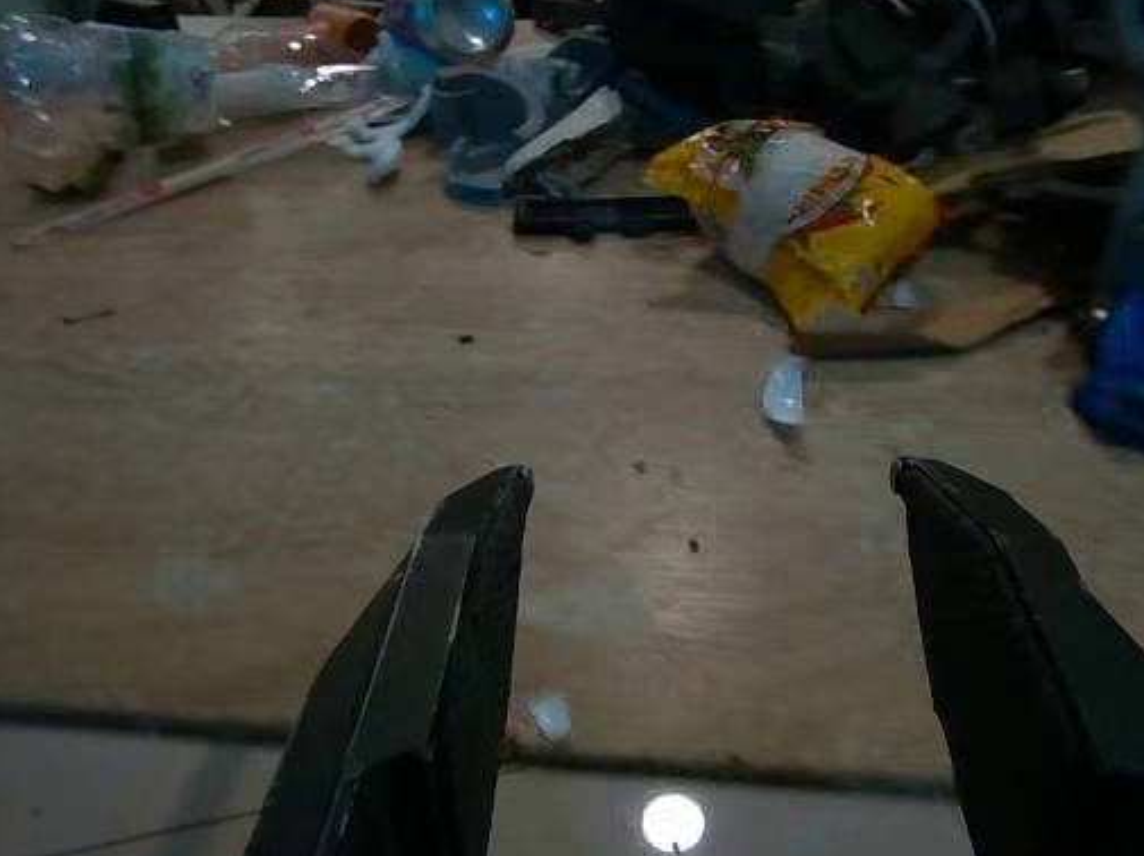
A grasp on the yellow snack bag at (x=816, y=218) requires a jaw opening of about 61 millimeters.
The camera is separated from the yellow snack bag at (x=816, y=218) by 346 millimeters.
